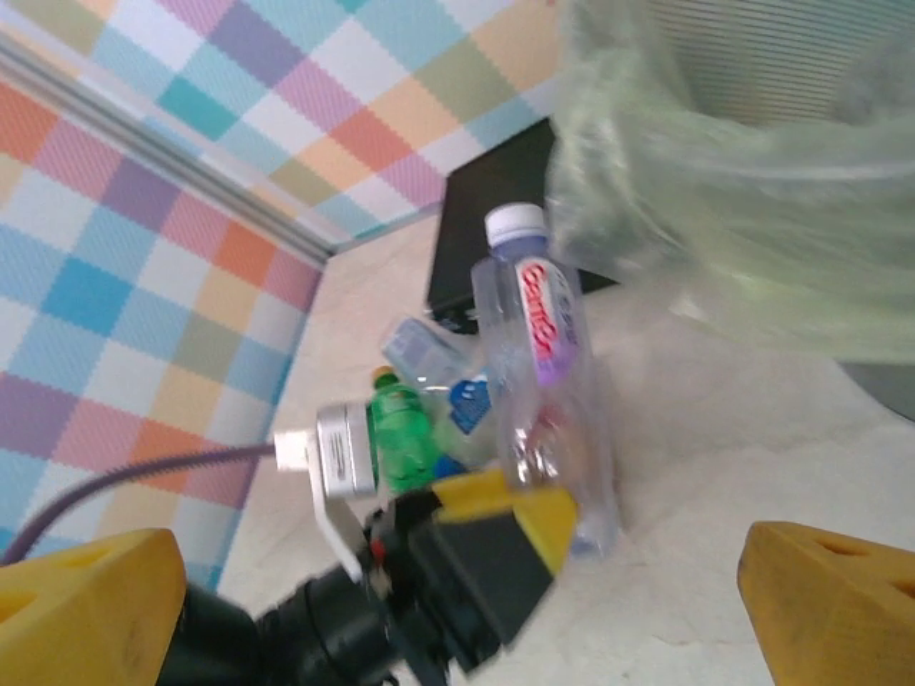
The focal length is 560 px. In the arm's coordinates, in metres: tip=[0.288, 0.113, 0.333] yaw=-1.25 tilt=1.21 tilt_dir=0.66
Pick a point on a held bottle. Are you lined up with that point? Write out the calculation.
Held bottle: pixel (536, 365)
Going straight down, the gripper lands at: (866, 685)
Gap right in the picture ≈ -0.056 m
Gap up in the picture ≈ 0.126 m
Picture right, in the arm's axes = (cos(yaw), sin(yaw)) = (cos(-1.25), sin(-1.25)) = (0.315, -0.949)
Picture up, in the arm's axes = (-sin(yaw), cos(yaw)) = (0.949, 0.315)
Move = gap right × picture right + gap up × picture up = -0.056 × (0.315, -0.949) + 0.126 × (0.949, 0.315) = (0.102, 0.093) m
New position = tip + move = (0.288, 0.113) + (0.102, 0.093) = (0.390, 0.206) m
Length of the move = √(0.102² + 0.093²) = 0.138 m
Lined up (within 0.02 m)? 0.138 ≥ 0.02, so no
